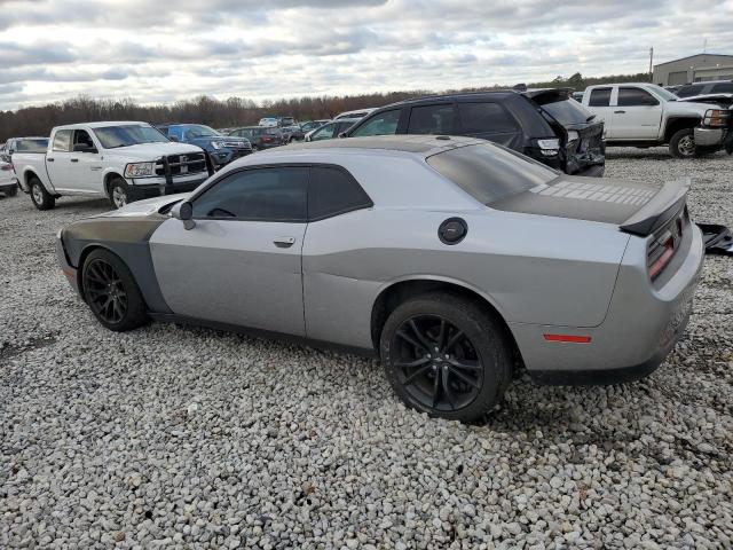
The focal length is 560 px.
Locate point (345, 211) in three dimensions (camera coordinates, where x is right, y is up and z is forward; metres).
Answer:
(-0.13, 0.38, 3.28)

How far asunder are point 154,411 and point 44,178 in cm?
1114

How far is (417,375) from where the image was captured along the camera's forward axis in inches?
124

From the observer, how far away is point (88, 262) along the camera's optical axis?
15.2 ft

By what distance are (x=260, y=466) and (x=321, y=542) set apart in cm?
63

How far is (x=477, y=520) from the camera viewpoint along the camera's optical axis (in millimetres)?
2424

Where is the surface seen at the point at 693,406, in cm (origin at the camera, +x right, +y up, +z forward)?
(181, -73, 308)

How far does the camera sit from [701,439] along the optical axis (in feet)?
9.22

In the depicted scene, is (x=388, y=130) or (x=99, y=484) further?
(x=388, y=130)

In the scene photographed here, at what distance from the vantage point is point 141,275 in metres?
4.31

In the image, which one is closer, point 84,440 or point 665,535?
point 665,535

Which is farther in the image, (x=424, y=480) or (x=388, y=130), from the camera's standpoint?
(x=388, y=130)

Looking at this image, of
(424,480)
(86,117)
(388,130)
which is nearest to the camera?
(424,480)

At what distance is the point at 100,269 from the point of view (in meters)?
4.61

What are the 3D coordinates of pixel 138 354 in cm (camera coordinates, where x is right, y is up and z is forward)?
(-177, -62, 430)

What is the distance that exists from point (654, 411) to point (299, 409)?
79.6 inches

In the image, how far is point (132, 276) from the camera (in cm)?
439

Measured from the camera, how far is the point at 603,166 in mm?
7766

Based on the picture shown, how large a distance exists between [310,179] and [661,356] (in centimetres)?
219

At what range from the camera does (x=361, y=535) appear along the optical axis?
7.88 ft

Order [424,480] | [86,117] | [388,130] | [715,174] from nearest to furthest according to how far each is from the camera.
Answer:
[424,480]
[388,130]
[715,174]
[86,117]

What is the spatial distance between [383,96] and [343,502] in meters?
67.2

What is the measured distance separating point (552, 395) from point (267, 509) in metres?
1.78
